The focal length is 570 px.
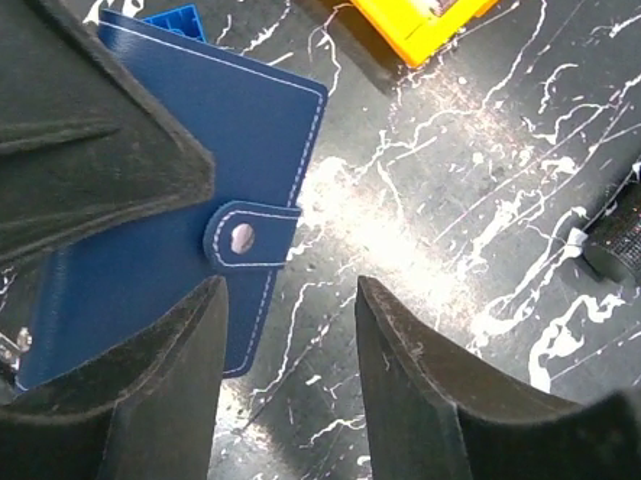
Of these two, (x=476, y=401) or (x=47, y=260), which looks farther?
(x=47, y=260)

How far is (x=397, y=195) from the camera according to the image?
344mm

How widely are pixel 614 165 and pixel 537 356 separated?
12.9 cm

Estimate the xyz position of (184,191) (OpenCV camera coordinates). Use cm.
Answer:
(-3.6, -1.3, 14.7)

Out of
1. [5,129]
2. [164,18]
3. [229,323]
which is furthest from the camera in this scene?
[164,18]

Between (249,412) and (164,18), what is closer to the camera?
(164,18)

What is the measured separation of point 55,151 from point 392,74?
0.262 metres

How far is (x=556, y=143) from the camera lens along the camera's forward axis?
1.166 ft

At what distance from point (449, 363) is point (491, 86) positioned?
297mm

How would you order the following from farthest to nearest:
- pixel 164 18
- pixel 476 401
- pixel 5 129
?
1. pixel 164 18
2. pixel 5 129
3. pixel 476 401

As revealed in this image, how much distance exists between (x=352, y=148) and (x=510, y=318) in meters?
0.140

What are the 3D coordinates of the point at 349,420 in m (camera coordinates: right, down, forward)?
(0.017, 0.105, 0.337)

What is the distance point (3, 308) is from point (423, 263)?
246mm

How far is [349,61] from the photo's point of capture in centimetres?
34.3

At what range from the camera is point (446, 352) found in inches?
3.83

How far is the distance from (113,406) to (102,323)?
0.302 ft

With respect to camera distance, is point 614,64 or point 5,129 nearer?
point 5,129

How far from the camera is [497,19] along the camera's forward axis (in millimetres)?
354

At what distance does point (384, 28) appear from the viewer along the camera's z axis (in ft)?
1.034

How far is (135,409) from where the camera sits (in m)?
0.069

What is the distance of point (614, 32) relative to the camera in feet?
1.187

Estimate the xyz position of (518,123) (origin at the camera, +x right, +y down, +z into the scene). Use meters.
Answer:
(0.123, -0.072, 0.353)

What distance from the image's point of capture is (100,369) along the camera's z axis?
8.6 cm
